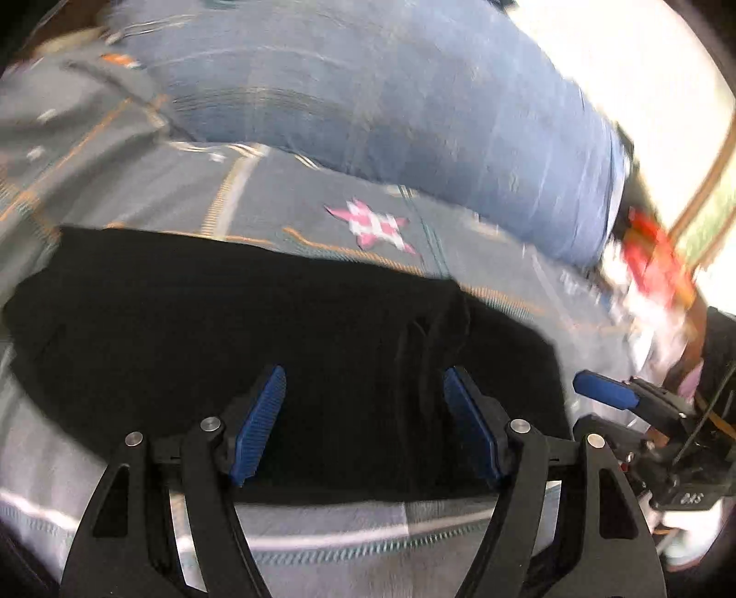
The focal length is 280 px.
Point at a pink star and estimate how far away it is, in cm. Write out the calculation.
Pixel: (368, 226)
Edges: (327, 211), (407, 243)
Size in pixels = √((407 − 327)² + (243 − 211)²) = 86 px
Physical size ≈ 9.1 cm
Distance = focal length × physical size ÷ size in pixels = 280 × 9.1 ÷ 86 = 29.6 cm
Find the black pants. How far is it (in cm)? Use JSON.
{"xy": [276, 322], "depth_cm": 15.4}
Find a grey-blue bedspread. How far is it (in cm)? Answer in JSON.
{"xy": [258, 193], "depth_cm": 25.6}
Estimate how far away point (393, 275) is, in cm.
21.1
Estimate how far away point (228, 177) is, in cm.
25.8
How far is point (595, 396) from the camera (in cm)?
17.0
